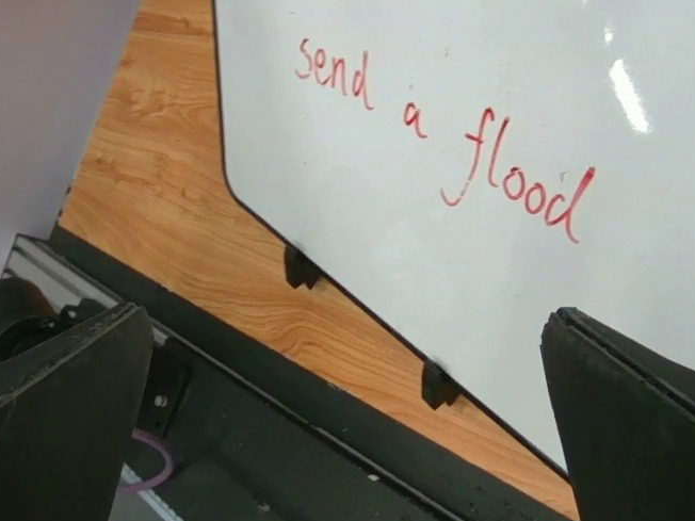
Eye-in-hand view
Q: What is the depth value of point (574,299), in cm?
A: roughly 31.0 cm
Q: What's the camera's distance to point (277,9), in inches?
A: roughly 16.5 in
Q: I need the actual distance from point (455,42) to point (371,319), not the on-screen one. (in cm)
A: roughly 22.7 cm
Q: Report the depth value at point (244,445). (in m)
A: roughly 0.536 m
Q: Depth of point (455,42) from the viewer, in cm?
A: roughly 31.3 cm
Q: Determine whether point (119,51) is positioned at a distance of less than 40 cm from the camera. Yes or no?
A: no
